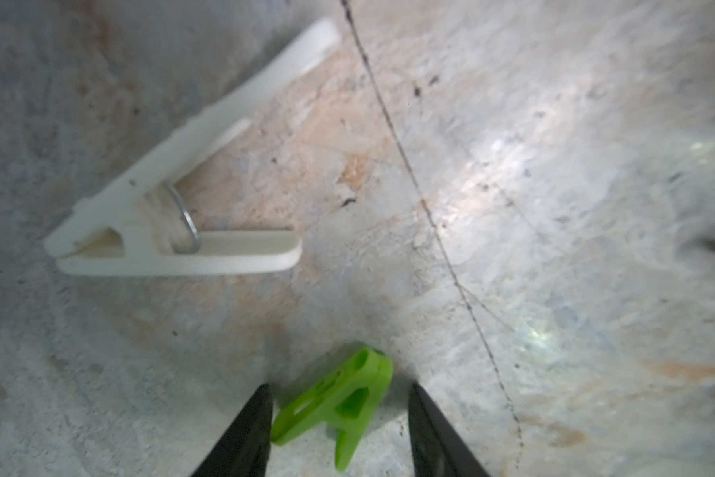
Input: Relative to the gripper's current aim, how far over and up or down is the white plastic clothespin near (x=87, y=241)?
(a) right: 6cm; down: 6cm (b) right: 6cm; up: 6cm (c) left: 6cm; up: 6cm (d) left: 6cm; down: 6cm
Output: c
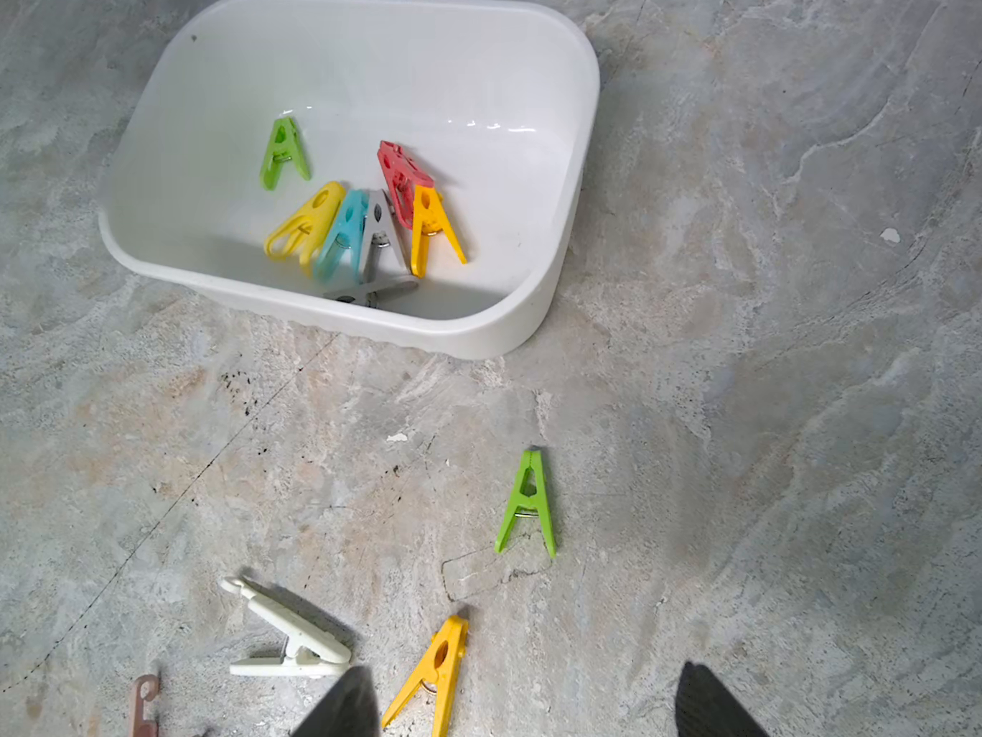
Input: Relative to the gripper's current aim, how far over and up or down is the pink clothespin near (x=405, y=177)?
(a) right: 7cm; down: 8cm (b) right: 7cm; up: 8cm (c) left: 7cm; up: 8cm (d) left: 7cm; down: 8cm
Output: c
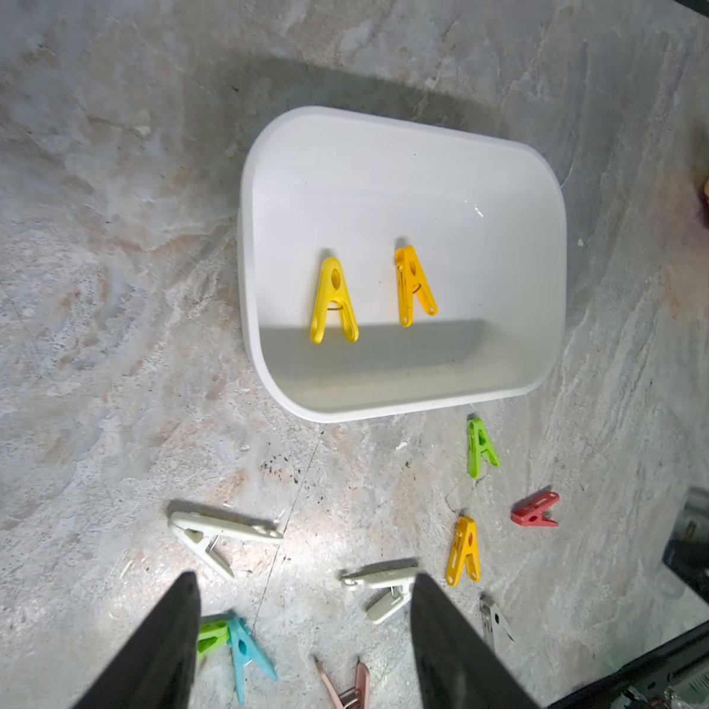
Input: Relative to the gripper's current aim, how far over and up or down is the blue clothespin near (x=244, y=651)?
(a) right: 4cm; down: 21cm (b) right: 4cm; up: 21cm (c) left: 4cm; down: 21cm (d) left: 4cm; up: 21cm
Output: c
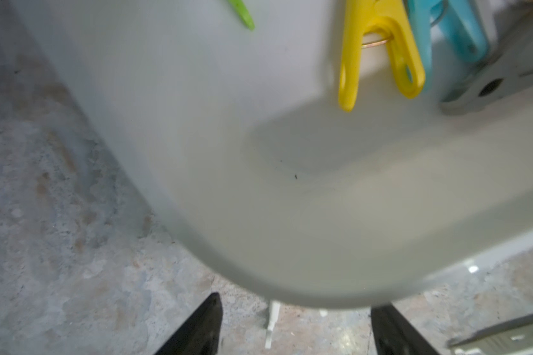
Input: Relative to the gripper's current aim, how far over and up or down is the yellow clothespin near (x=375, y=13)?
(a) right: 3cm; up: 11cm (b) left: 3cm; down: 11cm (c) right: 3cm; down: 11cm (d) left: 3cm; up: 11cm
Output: a
